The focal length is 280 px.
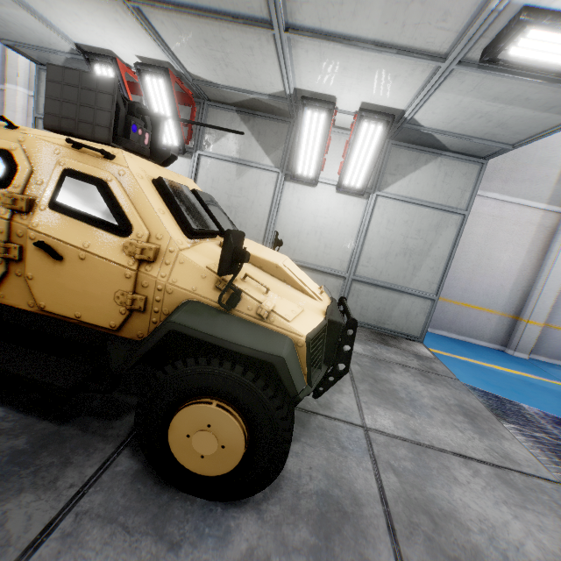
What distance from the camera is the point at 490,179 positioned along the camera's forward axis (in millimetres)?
7434

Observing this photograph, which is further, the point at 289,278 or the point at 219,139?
the point at 219,139

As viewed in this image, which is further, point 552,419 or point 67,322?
point 552,419

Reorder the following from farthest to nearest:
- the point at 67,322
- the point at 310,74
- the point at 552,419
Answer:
the point at 552,419
the point at 310,74
the point at 67,322

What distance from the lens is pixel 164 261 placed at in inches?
75.2

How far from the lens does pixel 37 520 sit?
1523 millimetres

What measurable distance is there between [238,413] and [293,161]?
5129mm

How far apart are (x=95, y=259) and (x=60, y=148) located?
2.94 feet

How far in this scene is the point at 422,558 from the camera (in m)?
1.80

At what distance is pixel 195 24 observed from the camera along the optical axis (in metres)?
3.66

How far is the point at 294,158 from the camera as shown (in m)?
5.61

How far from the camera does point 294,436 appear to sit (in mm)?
2578

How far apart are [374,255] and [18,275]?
5.81 meters

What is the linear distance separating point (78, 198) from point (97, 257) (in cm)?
43

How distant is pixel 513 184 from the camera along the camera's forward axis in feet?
24.2

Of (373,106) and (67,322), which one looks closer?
(67,322)

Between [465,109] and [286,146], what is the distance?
3.22 meters

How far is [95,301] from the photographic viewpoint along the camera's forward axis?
76.7 inches

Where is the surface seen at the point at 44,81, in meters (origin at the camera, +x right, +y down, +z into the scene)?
(-5.40, -4.56, 6.41)

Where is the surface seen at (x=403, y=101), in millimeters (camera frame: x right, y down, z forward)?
(1880, -2736, 4281)

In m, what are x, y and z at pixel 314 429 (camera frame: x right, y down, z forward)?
(0.33, 1.45, 2.74)

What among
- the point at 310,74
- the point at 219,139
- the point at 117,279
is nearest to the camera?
the point at 117,279

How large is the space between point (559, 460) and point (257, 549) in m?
3.80
